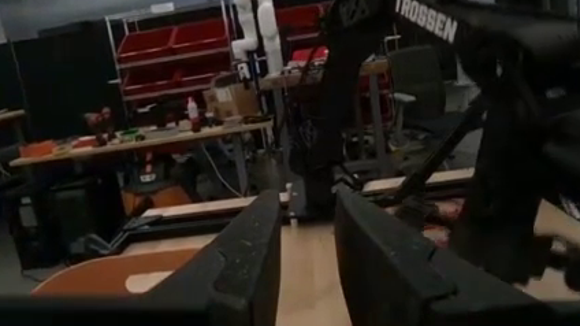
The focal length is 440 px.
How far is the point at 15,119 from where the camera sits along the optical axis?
372.9cm

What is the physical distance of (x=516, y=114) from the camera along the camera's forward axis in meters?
0.36

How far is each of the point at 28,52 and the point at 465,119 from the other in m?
4.53

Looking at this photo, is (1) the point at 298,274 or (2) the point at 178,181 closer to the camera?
(1) the point at 298,274

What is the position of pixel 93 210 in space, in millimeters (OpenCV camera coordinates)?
(-1230, 293, 2738)

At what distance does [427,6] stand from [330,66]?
191mm

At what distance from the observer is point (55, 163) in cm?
302.3

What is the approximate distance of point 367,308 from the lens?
0.278ft

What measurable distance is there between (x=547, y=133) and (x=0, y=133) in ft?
13.86

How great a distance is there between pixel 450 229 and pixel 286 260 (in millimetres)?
292

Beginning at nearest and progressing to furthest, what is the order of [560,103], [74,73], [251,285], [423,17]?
[251,285] → [560,103] → [423,17] → [74,73]

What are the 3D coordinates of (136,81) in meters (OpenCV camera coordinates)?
(-1.262, -0.667, 3.540)

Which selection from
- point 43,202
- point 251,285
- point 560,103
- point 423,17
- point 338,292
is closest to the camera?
point 251,285

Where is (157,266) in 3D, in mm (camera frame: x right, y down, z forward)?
(-138, 107, 461)

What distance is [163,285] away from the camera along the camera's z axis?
63 mm

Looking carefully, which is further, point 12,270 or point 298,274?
point 12,270

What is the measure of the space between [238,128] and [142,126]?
0.93 metres

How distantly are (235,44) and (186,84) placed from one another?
98.2 cm

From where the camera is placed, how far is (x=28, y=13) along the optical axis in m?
4.75

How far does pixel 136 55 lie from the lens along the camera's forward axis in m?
3.52

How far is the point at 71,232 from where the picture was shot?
274.4cm

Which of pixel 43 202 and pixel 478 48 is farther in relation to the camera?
pixel 43 202

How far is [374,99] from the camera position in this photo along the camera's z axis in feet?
9.18
